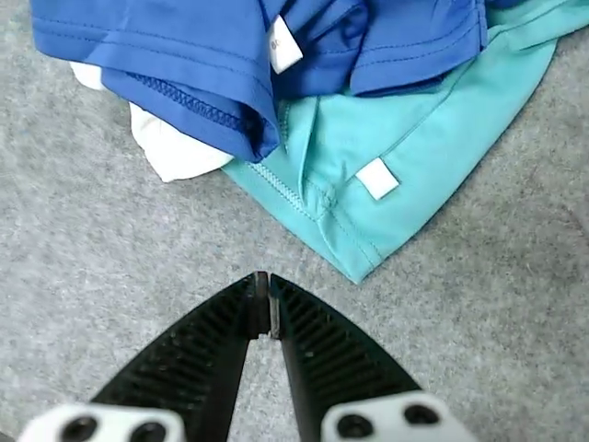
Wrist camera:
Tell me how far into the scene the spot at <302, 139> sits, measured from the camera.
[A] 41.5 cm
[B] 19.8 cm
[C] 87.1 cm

[B]

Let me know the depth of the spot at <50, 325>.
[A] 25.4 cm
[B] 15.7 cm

[A]

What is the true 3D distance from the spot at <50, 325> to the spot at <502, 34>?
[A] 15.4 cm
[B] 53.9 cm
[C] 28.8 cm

[C]

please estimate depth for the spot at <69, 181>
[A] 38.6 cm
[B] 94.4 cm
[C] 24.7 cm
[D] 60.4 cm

[C]

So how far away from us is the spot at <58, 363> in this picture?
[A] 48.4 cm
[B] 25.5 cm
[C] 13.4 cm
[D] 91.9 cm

[B]

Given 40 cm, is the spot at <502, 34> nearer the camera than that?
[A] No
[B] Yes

[B]

